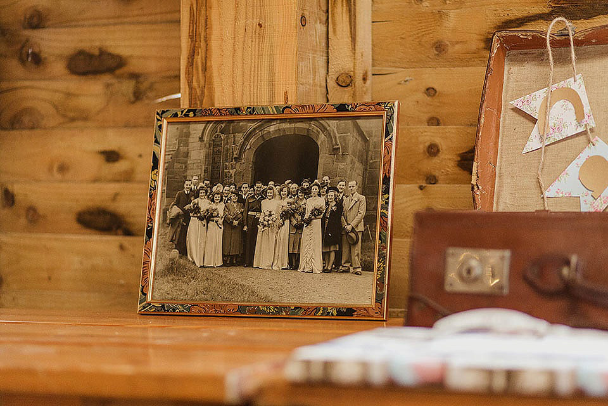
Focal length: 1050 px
Range to the framed photograph at column 270, row 212? Round it. Answer in a sentence.
Answer: The camera is separated from the framed photograph at column 270, row 212 by 4 feet.
Please tell me the depth of the hanging loop of twine as seen from the camera. Round it. Answer in a sentence.
Answer: The range from the camera to the hanging loop of twine is 4 feet.
Is the suitcase metal latch nearer the camera than pixel column 386, row 46, or is it the reverse? Answer in a sentence.
Answer: Of pixel column 386, row 46 and the suitcase metal latch, the one nearer the lens is the suitcase metal latch.
